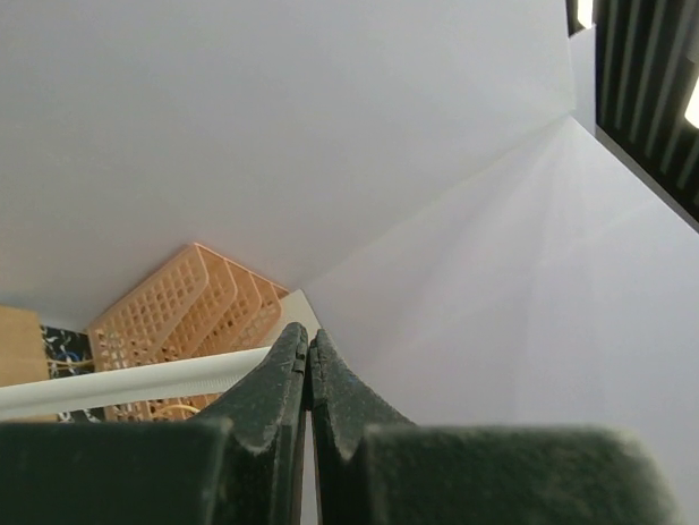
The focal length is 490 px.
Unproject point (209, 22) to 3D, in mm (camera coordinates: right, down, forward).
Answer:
(-158, -270, 542)

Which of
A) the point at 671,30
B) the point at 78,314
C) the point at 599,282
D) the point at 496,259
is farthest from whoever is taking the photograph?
the point at 671,30

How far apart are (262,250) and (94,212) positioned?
1.100 feet

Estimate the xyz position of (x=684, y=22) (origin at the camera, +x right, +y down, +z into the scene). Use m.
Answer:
(1.710, -1.228, 2.626)

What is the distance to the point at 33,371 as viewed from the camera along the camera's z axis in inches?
25.82

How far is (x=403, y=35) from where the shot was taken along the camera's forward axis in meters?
0.69

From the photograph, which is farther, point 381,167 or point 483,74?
point 381,167

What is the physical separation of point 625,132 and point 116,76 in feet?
12.25

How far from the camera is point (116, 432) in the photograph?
0.03 m

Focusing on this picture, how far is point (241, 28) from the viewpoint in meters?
0.57

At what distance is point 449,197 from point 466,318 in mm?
256

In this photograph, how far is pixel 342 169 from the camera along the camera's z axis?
2.843 ft

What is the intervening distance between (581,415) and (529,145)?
519 mm

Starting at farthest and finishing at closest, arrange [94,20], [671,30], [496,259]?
[671,30], [496,259], [94,20]

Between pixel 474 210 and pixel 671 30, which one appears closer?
pixel 474 210

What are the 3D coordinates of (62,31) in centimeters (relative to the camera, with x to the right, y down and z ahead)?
(-29.0, -23.4, 47.4)

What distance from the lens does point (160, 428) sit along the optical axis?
0.03 m

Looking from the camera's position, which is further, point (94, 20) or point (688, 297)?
point (688, 297)

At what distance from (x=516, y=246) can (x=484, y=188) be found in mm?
139

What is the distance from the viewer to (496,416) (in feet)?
2.91

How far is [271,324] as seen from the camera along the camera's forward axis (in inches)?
41.39

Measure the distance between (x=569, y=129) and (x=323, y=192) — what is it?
50.1 centimetres

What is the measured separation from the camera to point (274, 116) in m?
0.69
